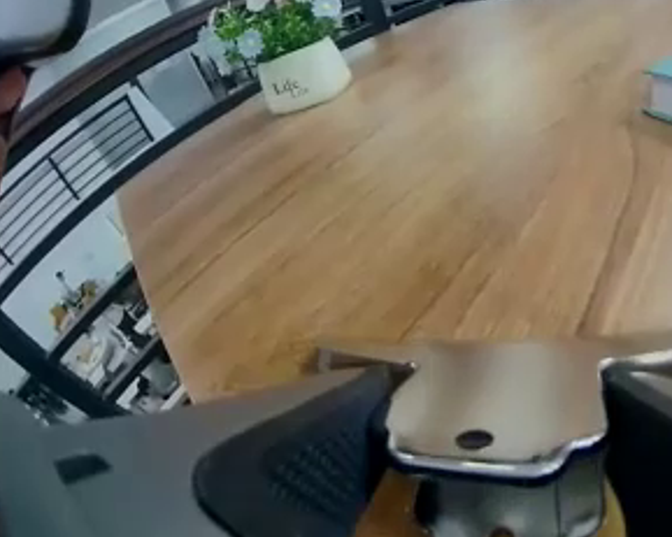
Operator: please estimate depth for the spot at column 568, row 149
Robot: It's about 18 cm away.
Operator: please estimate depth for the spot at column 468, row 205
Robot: It's about 19 cm away.
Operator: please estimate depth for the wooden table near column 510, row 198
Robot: It's about 18 cm away.
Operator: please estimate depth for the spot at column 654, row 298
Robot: It's about 10 cm away.
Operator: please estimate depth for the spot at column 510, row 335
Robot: It's about 13 cm away.
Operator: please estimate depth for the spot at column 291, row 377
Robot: It's about 18 cm away.
